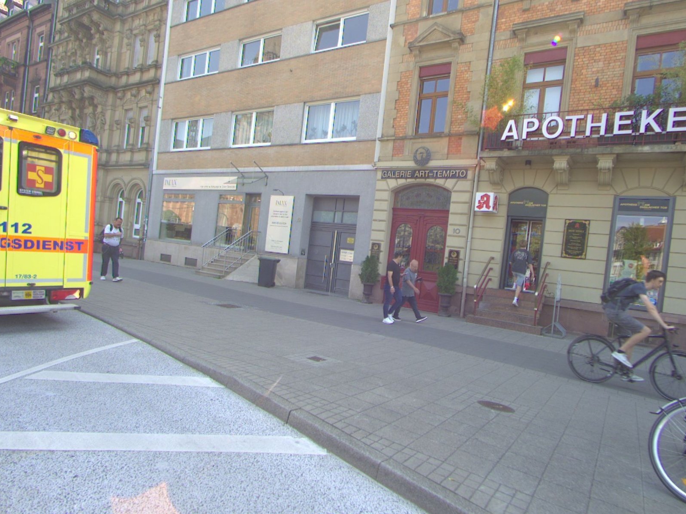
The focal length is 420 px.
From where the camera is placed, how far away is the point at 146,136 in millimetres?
23042

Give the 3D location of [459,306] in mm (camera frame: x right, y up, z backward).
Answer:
(3532, -1444, -12600)

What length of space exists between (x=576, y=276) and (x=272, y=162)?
12095mm

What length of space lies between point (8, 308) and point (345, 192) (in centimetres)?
1039

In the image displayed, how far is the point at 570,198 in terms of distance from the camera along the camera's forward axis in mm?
11154

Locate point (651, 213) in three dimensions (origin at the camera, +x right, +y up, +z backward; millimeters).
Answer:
(7585, 1048, -10047)

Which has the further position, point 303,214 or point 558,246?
point 303,214

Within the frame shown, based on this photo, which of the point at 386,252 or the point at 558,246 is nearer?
the point at 558,246

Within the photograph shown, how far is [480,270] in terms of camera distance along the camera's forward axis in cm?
1241

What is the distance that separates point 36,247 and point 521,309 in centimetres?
1019

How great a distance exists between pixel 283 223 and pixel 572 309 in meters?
10.8

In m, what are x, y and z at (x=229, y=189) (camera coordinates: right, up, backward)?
(-4.97, 2.86, -19.02)

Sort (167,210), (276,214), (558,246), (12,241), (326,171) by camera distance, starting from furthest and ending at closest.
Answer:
(167,210) → (276,214) → (326,171) → (558,246) → (12,241)

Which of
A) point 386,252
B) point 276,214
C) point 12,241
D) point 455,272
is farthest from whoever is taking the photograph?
point 276,214

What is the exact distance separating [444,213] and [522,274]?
3.36m

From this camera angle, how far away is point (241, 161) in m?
18.7

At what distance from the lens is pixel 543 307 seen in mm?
11241

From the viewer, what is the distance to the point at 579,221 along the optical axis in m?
10.9

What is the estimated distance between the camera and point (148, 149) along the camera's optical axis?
75.0 ft

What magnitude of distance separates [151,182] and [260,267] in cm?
1061

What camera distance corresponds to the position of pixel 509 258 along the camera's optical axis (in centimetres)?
1116

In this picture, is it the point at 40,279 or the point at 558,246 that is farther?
the point at 558,246

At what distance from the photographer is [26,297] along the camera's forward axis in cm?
594
